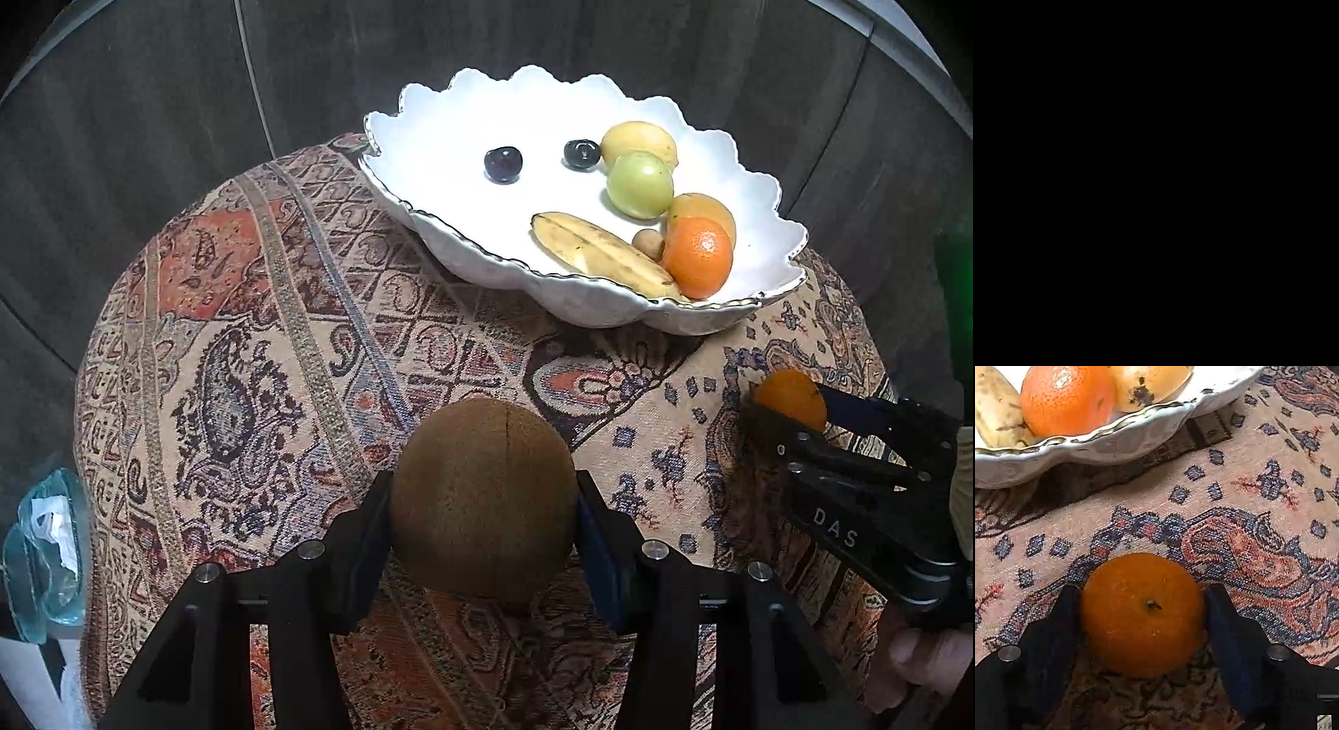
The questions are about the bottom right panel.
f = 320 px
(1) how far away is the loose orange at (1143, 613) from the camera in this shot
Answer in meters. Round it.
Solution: 0.10 meters
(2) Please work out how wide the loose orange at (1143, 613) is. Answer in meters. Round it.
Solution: 0.04 meters
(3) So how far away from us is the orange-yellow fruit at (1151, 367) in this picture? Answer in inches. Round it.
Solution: 6 inches
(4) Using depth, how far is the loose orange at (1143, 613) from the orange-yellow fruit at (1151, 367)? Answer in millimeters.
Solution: 113 millimeters
